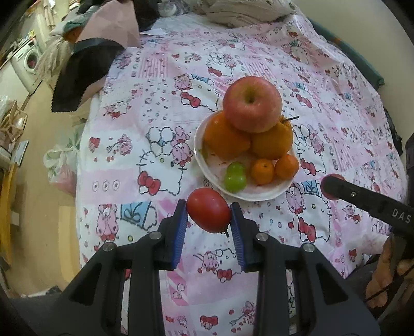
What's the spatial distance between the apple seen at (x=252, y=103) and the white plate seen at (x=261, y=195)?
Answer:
Close to 0.142 meters.
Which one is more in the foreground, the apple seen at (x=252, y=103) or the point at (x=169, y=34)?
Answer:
That would be the apple seen at (x=252, y=103).
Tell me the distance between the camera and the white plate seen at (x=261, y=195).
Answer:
Depth: 0.244 meters.
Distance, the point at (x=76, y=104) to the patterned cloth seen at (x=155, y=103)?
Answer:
Around 0.273 meters, point to point.
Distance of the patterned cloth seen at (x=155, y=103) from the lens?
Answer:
I'd say 0.317 meters.
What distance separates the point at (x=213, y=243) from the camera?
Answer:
The point at (x=213, y=243) sits about 0.218 meters away.
